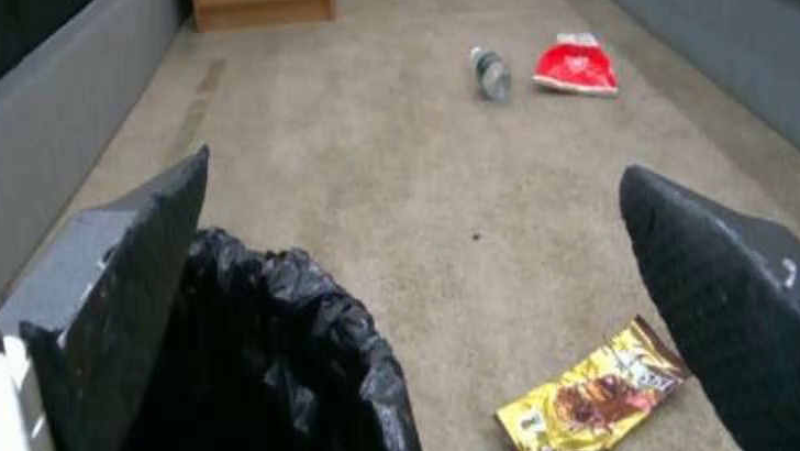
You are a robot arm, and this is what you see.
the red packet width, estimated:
142 millimetres
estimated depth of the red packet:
1107 millimetres
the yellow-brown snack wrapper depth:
542 millimetres
